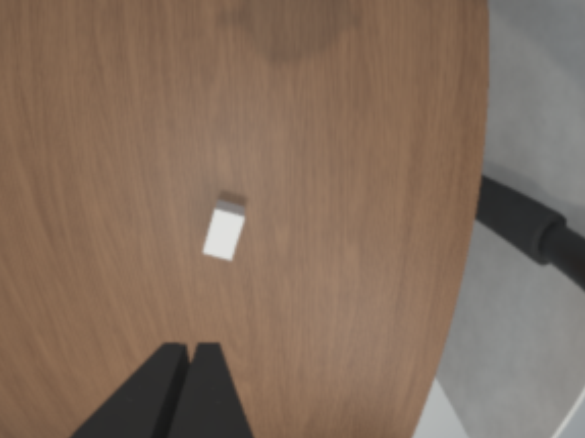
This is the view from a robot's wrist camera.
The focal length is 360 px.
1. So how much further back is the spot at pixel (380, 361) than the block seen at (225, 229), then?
Around 13.9 cm deeper.
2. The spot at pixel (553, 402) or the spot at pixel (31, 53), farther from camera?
The spot at pixel (553, 402), I'd say.
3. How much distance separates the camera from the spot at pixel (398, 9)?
Around 34.8 cm.
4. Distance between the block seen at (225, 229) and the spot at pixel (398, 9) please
Roughly 31.8 cm.
